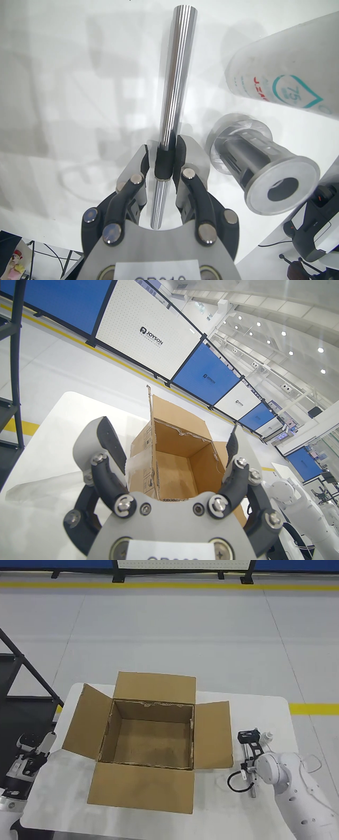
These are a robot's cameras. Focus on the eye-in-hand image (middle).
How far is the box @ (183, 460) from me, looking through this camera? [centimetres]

59.3

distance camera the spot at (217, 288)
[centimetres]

492.7

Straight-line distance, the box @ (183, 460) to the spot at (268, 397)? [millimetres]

6385

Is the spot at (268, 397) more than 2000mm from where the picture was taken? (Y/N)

Y

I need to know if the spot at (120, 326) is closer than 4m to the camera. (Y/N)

Y

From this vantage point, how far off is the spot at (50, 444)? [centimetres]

32.0

